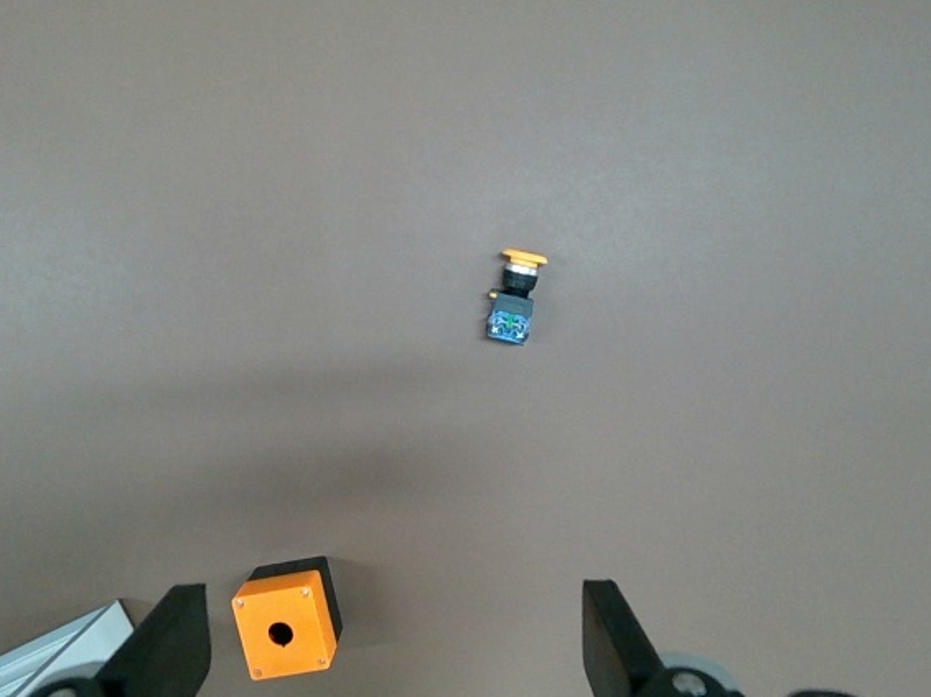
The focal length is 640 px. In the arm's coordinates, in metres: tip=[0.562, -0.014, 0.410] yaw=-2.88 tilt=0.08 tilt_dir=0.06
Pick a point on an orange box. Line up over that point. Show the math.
Orange box: pixel (287, 618)
Going straight down, the gripper lands at: (455, 381)
Error right in the picture: about -0.144 m
Error up in the picture: about -0.199 m
Picture right, in the arm's axes = (cos(yaw), sin(yaw)) = (cos(-2.88), sin(-2.88)) = (-0.966, -0.259)
Picture up, in the arm's axes = (-sin(yaw), cos(yaw)) = (0.259, -0.966)
Move = error right * picture right + error up * picture up = -0.144 * (-0.966, -0.259) + (-0.199) * (0.259, -0.966) = (0.088, 0.230) m
New position = tip + move = (0.562, -0.014) + (0.088, 0.230) = (0.650, 0.216) m
Distance to move = sqrt(0.088^2 + 0.230^2) = 0.246 m
Lined up already (within 0.02 m)? 0.246 >= 0.02, so no
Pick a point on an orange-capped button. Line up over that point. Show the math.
Orange-capped button: pixel (514, 299)
Going straight down, the gripper lands at: (455, 381)
Error right in the picture: about 0.051 m
Error up in the picture: about 0.073 m
Picture right, in the arm's axes = (cos(yaw), sin(yaw)) = (cos(-2.88), sin(-2.88)) = (-0.966, -0.259)
Picture up, in the arm's axes = (-sin(yaw), cos(yaw)) = (0.259, -0.966)
Move = error right * picture right + error up * picture up = 0.051 * (-0.966, -0.259) + 0.073 * (0.259, -0.966) = (-0.030, -0.084) m
New position = tip + move = (0.562, -0.014) + (-0.030, -0.084) = (0.532, -0.098) m
Distance to move = sqrt((-0.030)^2 + (-0.084)^2) = 0.089 m
Lined up already (within 0.02 m)? 0.089 >= 0.02, so no
